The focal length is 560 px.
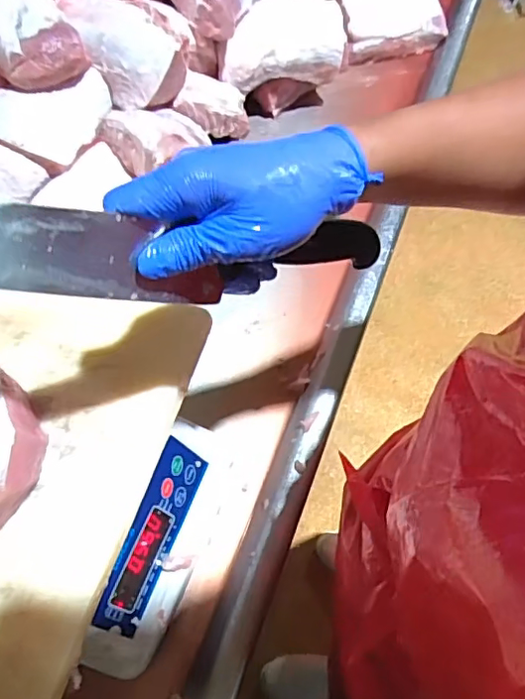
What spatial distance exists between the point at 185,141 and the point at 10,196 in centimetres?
20.9

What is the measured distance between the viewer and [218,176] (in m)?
0.293

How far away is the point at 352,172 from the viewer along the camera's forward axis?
30.6cm

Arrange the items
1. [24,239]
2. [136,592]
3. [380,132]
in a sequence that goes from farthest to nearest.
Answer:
[136,592] → [380,132] → [24,239]

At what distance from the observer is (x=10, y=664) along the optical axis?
34.8 cm

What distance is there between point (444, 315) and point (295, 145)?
4.841 feet

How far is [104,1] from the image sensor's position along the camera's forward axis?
0.674m

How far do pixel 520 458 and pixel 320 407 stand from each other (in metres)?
0.367

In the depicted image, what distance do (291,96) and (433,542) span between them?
0.744m

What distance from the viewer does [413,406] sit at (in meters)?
1.561

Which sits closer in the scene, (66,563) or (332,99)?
(66,563)

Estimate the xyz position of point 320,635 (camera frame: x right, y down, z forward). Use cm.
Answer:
(13.1, 65.4, 124.3)

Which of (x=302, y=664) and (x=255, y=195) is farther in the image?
(x=302, y=664)

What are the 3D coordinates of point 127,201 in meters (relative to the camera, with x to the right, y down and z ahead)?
(-0.072, -0.078, 0.297)

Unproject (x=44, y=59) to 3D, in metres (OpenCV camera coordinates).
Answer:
(-0.239, -0.316, 0.618)

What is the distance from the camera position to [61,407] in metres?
0.434

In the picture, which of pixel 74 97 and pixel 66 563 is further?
pixel 74 97

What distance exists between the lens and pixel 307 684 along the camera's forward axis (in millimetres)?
1179

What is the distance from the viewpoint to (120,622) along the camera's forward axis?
0.447 m

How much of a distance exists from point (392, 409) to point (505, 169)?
1.235 m

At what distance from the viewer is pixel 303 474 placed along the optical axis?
0.558m

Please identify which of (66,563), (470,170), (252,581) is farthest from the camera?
(252,581)

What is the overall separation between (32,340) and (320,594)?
1.049 m
